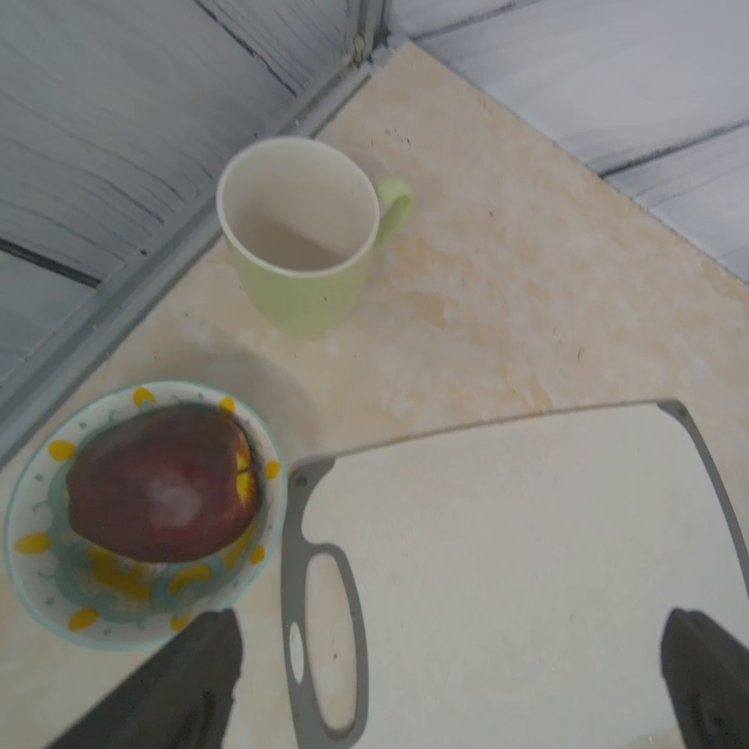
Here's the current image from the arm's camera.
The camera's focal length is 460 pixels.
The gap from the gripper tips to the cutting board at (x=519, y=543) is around 23.7 centimeters.
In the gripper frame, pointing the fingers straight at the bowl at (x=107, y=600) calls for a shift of 15.0 centimeters left and 10.3 centimeters down.
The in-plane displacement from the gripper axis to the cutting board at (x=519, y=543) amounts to 6.1 centimeters right and 16.2 centimeters down.
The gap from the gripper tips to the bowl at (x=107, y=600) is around 19.8 centimeters.
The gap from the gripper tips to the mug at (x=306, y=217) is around 24.6 centimeters.
